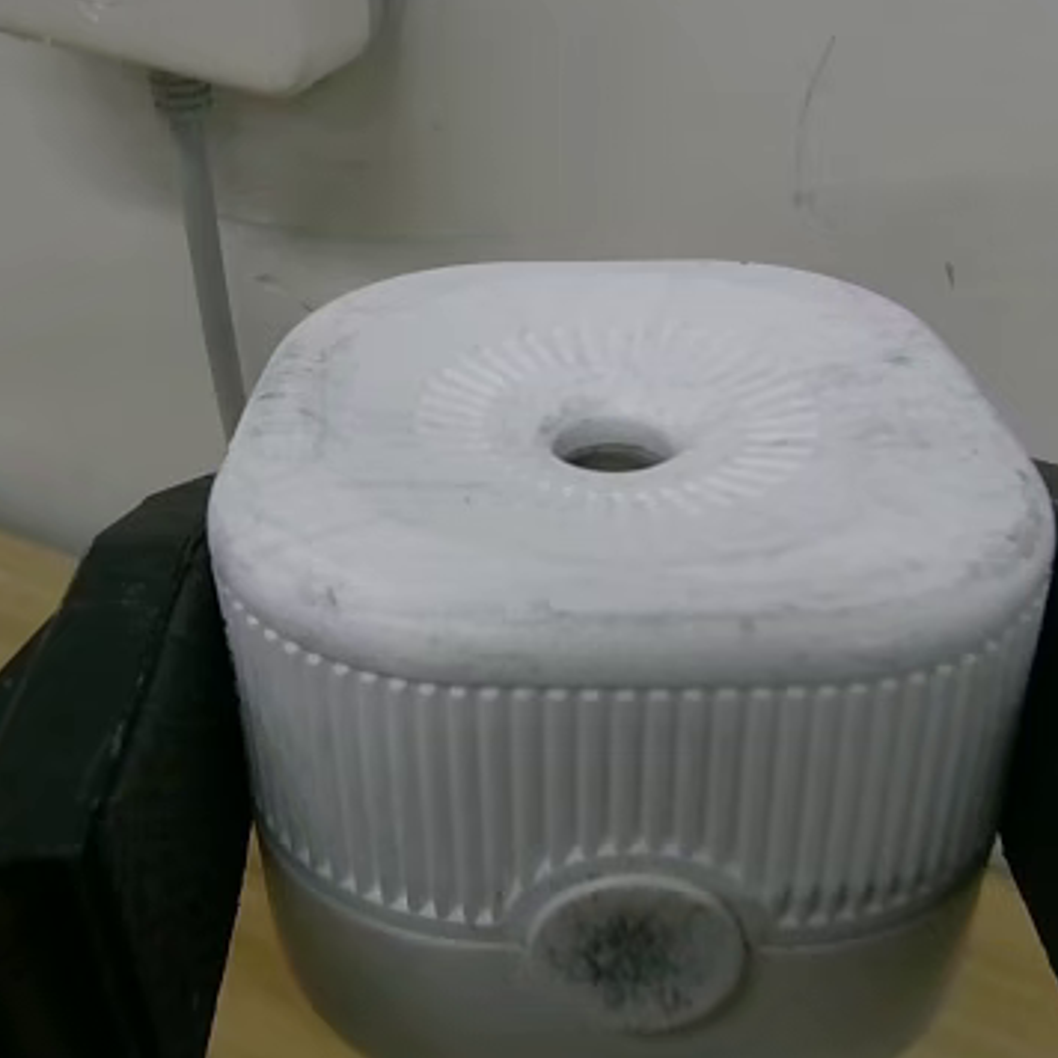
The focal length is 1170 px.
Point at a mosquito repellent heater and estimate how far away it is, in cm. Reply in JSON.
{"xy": [628, 589], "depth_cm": 6.7}
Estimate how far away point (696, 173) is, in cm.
21.1
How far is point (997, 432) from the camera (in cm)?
8.3
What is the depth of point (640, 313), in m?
0.102
